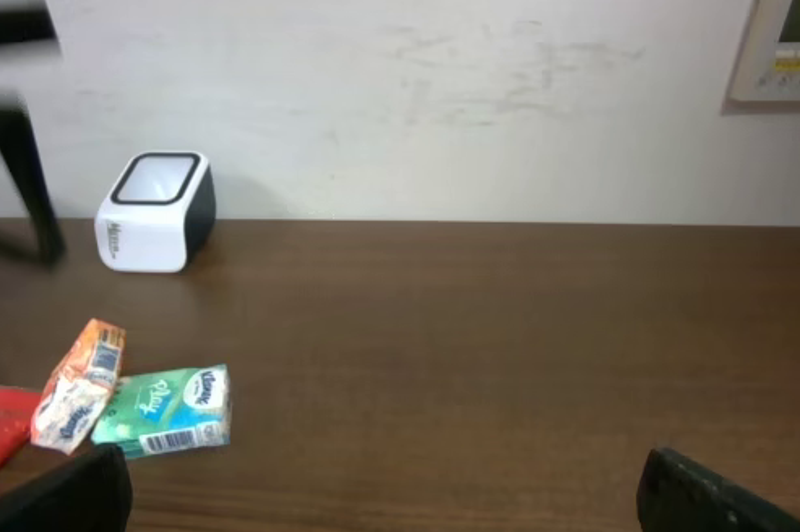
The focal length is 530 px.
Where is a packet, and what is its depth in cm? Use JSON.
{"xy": [167, 414], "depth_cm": 31.3}
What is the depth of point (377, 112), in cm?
57.7
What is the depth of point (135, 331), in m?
0.432
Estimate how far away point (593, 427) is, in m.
0.334
